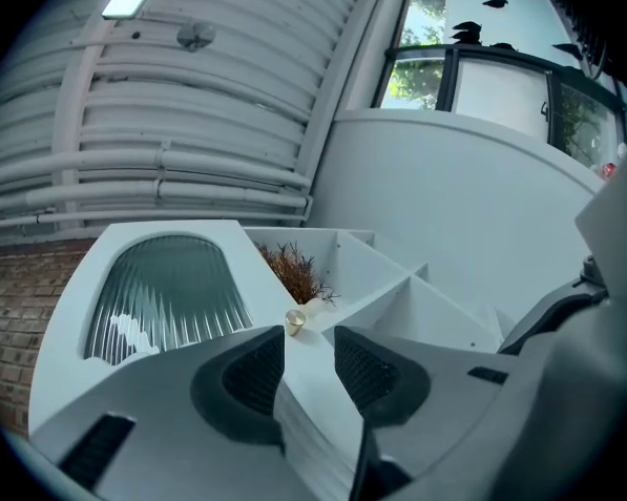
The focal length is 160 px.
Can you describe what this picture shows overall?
A robot gripper with two dark-tipped fingers reaches toward a white cabinet door that has a ribbed glass panel and a small knob. Behind the door is a white compartment with dividers and some dry, brownish plant-like material. Further back there are pale walls with pipes, some brick, and windows with greenery outside.
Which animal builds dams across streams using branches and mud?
The beaver
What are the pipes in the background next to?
The pipes run along the pale, ridged wall, above the brickwork.
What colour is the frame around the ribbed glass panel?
The frame around the ribbed glass is white.
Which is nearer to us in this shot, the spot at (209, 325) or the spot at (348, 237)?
spot at (209, 325)
